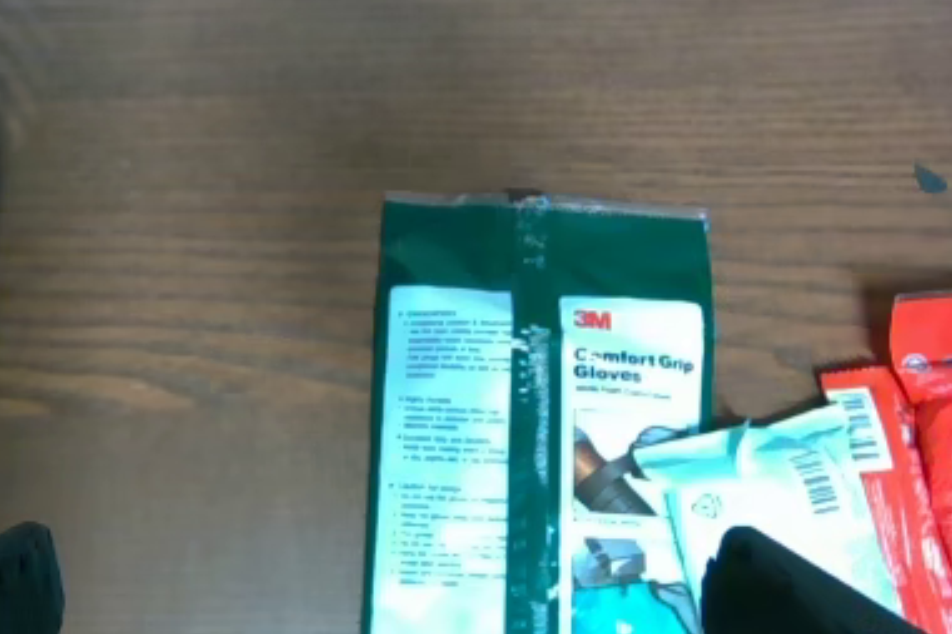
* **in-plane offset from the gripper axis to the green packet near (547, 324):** Right by 6.9 centimeters and down by 8.8 centimeters.
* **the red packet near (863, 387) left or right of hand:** Right.
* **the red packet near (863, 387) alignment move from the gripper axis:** Right by 19.2 centimeters and down by 10.5 centimeters.
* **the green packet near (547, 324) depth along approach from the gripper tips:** 21.8 centimeters.
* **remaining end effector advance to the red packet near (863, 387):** 19.9 centimeters.
